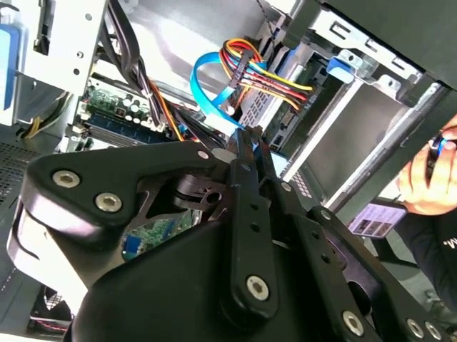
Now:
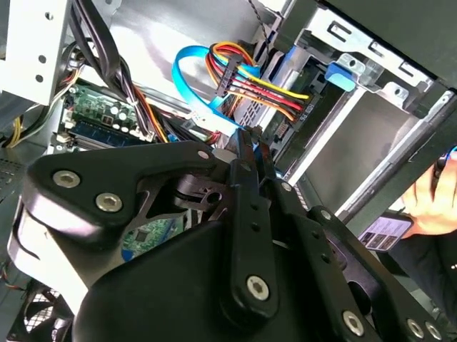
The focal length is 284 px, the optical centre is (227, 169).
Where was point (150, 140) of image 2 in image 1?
[160, 130]
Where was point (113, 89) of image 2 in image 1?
[129, 82]
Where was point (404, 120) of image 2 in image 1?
[397, 109]
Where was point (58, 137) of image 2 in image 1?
[74, 128]
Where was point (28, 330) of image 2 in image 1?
[49, 309]
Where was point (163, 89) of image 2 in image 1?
[171, 82]
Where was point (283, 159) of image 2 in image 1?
[288, 145]
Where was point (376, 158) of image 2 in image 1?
[372, 144]
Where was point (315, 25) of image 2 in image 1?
[319, 24]
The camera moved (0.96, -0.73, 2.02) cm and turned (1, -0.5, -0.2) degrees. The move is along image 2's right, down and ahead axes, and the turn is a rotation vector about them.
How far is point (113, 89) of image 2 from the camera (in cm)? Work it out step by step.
In image 1: (129, 82)
Lens distortion: small
Without the rotation = (129, 82) rotated by (-1, 0.5, 0.2) degrees = (133, 87)
Disparity in x = 133 - 113 = 20 px
Pixels from centre = 133 - 227 = -94 px
Depth = (focal length · move right - pixels from centre · move ahead) / disparity = (284 · 0.96 - (-94) · 2.02) / 20 = (272.64 - (-189.88)) / 20 = 462.52 / 20 = 23.1 cm
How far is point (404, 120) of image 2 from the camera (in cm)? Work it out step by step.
In image 1: (397, 109)
Lens distortion: small
Without the rotation = (397, 109) rotated by (-1, 0.5, 0.2) degrees = (400, 114)
Disparity in y = 114 - 120 = -6 px, too small to triangulate
Depth ≈ 19.1 cm
